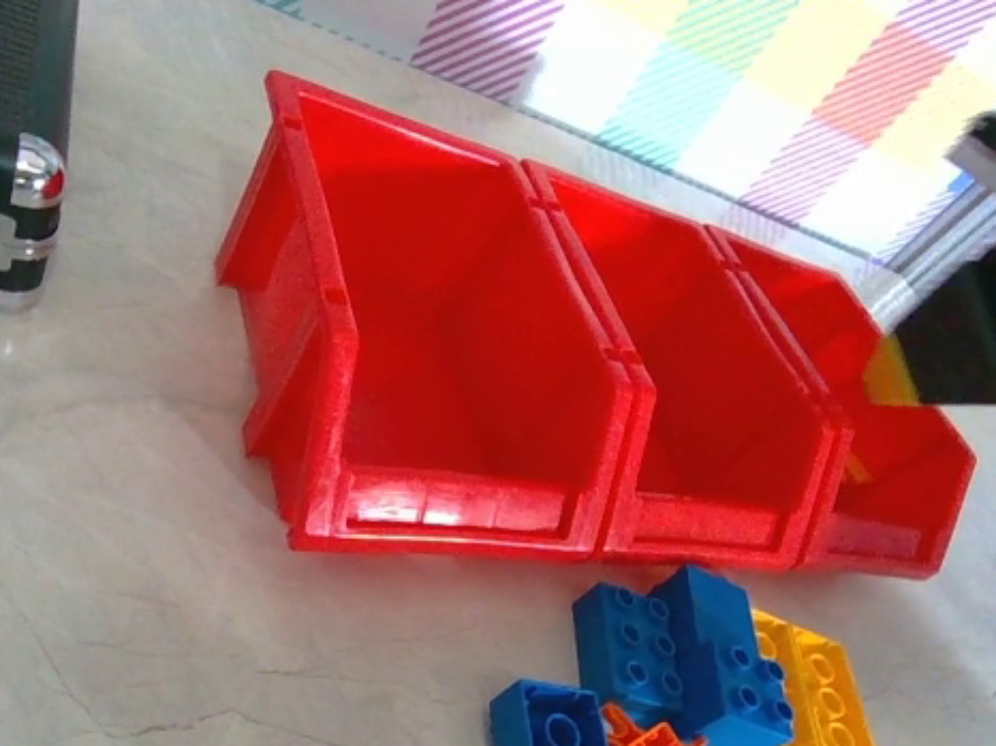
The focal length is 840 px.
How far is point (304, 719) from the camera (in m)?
0.255
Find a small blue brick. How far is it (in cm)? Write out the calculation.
Location: (625, 646)
Edge pixels: (580, 661), (675, 648)
Apparent size = √((675 − 580)² + (661 − 648)²) = 96 px
Physical size ≈ 3.7 cm
Depth = focal length × physical size / apparent size = 840 × 3.7 / 96 = 32.4 cm
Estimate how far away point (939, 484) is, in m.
0.435
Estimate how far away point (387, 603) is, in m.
0.296
